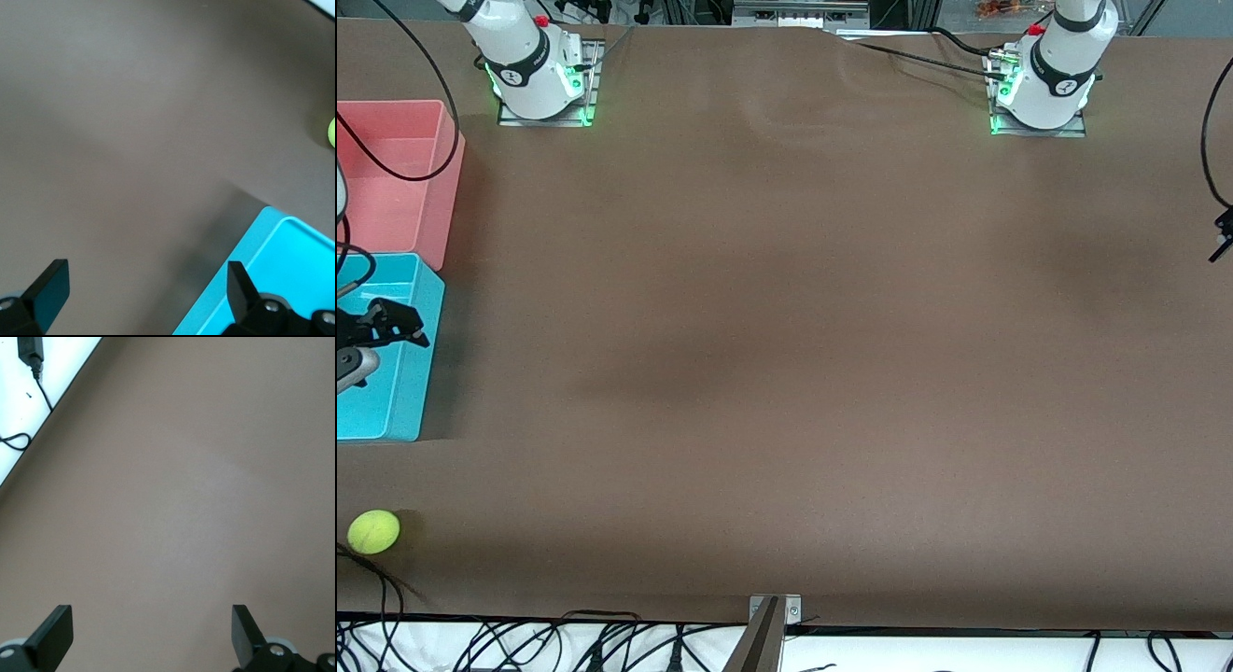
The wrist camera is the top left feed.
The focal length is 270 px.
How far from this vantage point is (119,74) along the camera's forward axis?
16.82 inches

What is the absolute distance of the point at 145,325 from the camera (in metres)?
0.470

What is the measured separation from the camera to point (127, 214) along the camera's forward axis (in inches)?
17.75

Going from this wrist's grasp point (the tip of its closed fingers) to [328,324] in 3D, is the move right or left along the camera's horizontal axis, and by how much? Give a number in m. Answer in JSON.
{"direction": "right", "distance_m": 0.066}

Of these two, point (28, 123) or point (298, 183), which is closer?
point (298, 183)

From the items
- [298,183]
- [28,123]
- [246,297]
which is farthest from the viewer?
[28,123]

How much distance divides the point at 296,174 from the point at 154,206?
231 millimetres

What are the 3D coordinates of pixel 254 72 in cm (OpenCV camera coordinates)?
(13.2, -14.5, 40.8)

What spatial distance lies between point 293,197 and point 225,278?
0.165 meters

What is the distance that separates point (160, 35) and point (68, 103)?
0.182 metres

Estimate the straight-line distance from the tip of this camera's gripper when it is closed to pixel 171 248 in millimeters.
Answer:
297

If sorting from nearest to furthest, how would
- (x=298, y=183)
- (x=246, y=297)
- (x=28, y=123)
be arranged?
(x=246, y=297) → (x=298, y=183) → (x=28, y=123)

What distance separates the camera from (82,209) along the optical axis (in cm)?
45.7

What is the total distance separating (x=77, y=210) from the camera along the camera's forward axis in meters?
0.458

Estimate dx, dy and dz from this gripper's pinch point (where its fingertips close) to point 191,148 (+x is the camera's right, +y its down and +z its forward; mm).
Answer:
(48, -90, 266)

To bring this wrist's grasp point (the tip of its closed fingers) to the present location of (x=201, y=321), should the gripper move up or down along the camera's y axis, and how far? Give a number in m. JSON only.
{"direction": "down", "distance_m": 0.156}

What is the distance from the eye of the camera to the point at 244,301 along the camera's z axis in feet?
0.376

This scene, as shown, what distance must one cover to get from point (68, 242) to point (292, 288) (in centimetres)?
38.3

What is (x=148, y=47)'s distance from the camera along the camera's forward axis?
0.419 metres

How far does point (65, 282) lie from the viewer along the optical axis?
0.482 feet

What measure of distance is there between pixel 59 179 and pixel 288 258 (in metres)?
0.399

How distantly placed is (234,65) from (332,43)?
0.144 metres

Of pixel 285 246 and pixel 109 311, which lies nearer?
pixel 285 246

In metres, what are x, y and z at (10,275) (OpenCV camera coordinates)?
(-0.283, 0.196, 0.483)

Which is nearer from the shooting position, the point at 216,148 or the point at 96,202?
the point at 216,148

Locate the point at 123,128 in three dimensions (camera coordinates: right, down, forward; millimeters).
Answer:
(-70, -62, 436)

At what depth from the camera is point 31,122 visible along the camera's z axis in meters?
0.449
